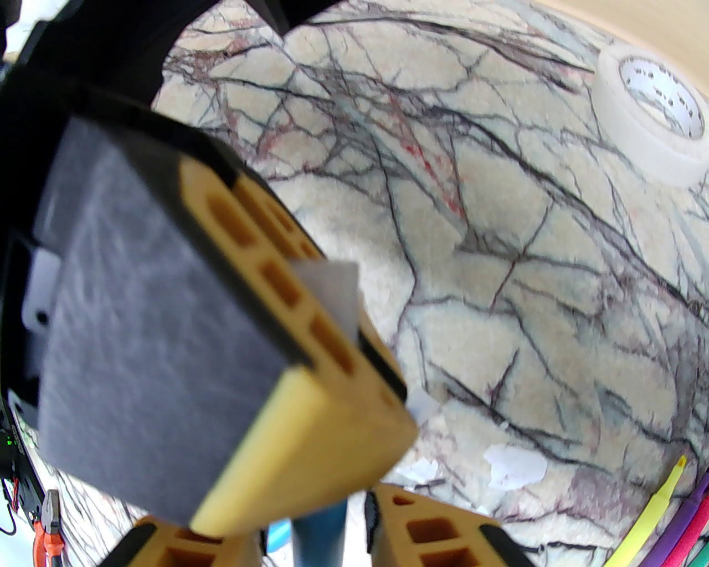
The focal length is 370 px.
[request] I want to know how far the spot at pixel (x=355, y=534) is from the camera. (Unit: inches)
[reply] 7 inches, roughly.
[request] Work out how far the spot at pixel (x=448, y=443) is from the camera's viewpoint. (Unit: inches)
[reply] That's 7 inches.
[request] Roughly how far is the spot at pixel (x=448, y=443) from the spot at pixel (x=208, y=288) in the actual scene? (Unit: inches)
[reply] Approximately 7 inches.
[request] From the camera, how far is the spot at pixel (x=562, y=277)? (Unit: inches)
[reply] 7 inches from the camera.
[request] Can you tell if the spot at pixel (x=90, y=357) is more than 0.7 inches away from the camera?
[reply] Yes.
[request] Give me the range from the camera to the spot at pixel (x=359, y=166). (Unit: inches)
[reply] 9 inches or so.
[request] From the camera's point of view, is the spot at pixel (x=435, y=525) more than 2 inches away?
[reply] Yes.
